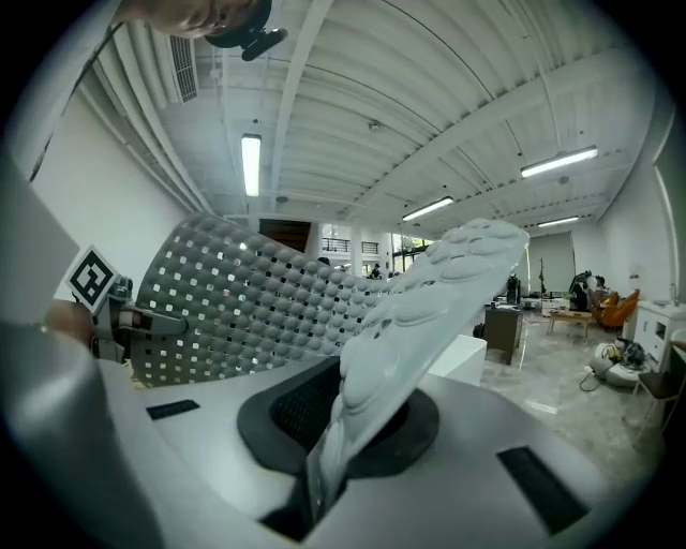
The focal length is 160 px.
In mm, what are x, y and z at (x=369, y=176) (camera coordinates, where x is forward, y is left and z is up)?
(2383, -424, 1600)

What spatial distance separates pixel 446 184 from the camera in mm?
2404

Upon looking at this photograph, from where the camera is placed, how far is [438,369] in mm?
933

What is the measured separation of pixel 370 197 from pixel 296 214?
5.138 feet

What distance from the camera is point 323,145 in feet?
5.51

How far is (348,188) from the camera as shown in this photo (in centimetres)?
274.5

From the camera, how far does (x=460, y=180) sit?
2202 mm

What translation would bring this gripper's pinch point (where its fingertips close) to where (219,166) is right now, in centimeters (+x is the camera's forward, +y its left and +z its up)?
(160.0, 175.2, 158.4)

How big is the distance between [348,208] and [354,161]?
1.47 metres

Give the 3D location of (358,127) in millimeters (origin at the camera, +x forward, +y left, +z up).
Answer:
(1409, -168, 1620)

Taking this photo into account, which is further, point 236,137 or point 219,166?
point 219,166

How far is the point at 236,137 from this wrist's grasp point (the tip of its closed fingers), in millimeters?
2285

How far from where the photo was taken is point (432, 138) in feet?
4.84

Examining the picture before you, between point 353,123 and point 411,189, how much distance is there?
1.73m

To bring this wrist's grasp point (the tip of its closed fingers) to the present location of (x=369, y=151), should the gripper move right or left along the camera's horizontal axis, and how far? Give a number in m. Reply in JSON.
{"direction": "right", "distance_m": 0.349}

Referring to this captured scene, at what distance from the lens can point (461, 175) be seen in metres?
2.07

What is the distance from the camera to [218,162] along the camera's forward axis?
1621 mm

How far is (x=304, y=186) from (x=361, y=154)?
1160 mm

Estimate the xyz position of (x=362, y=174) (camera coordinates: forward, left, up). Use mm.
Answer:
(2322, -312, 1595)

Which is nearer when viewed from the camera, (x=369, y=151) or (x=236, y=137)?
(x=236, y=137)

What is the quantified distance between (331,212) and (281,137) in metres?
2.35

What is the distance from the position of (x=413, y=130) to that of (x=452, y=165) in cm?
97.8

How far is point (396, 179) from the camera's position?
2.16m
